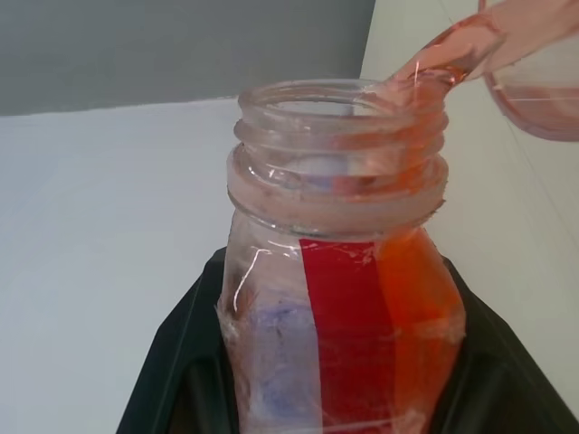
- measured depth of the point at (x=223, y=293): 70 mm
- measured depth of the point at (x=491, y=336): 66 mm
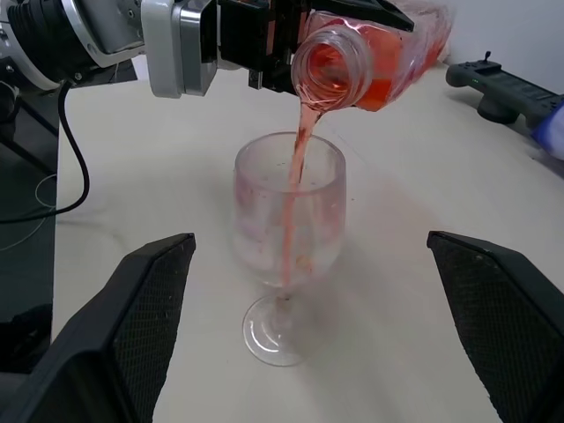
- measured depth of the point at (x=502, y=79): 563 mm
- measured depth of the point at (x=382, y=104): 181 mm
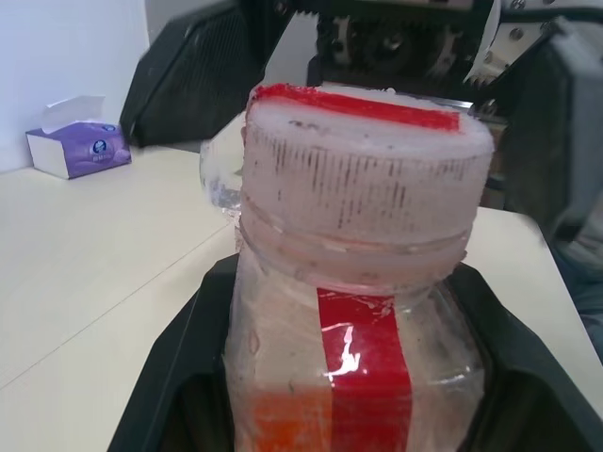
- measured depth of the point at (x=135, y=398): 58 mm
- measured depth of the point at (x=421, y=14): 104 mm
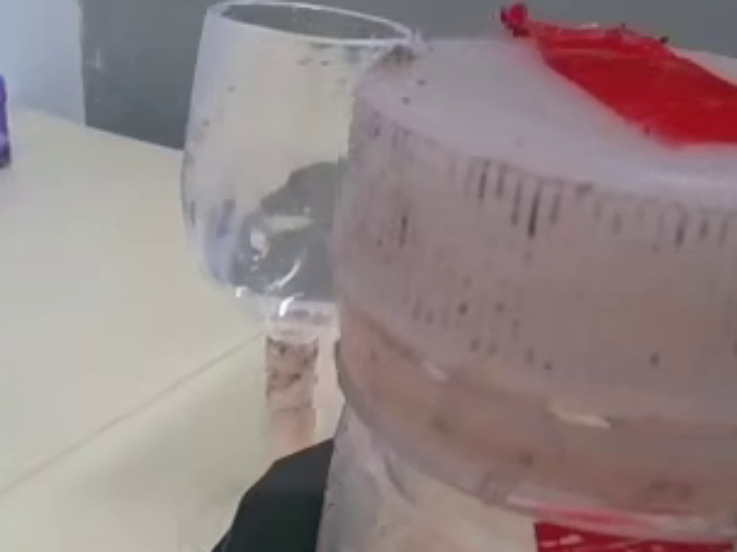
- measured depth of the point at (x=689, y=514): 56 mm
- measured depth of the point at (x=210, y=234): 270 mm
